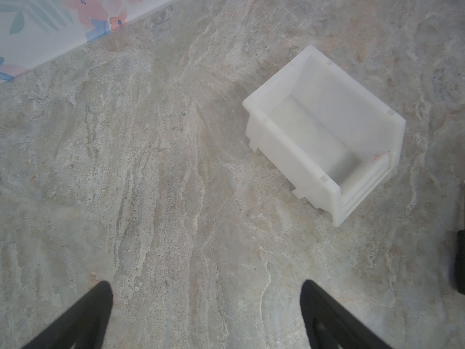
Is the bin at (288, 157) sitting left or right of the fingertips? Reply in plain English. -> Should be right.
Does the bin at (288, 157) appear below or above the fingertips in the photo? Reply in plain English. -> In the photo, the bin at (288, 157) is above the fingertips.
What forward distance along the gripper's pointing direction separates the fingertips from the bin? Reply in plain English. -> The bin is 15.1 centimeters ahead.
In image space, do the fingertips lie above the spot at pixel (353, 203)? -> No.
